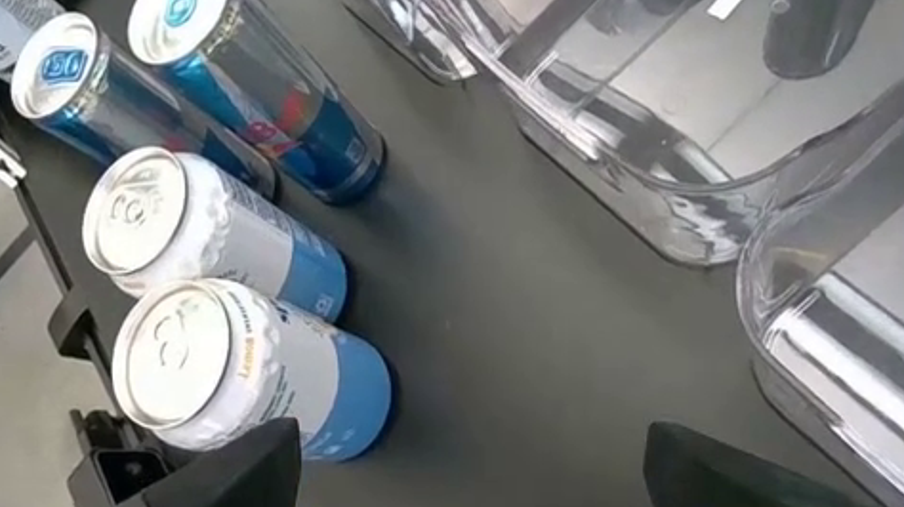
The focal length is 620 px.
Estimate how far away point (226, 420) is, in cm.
22.0
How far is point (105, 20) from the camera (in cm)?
50.2
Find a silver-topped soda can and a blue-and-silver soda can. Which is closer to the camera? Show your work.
Silver-topped soda can: pixel (208, 35), depth ~ 23.9 cm
Blue-and-silver soda can: pixel (90, 96), depth ~ 26.8 cm
Comparison: 23.9 < 26.8
Closer: silver-topped soda can
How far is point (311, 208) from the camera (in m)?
0.368
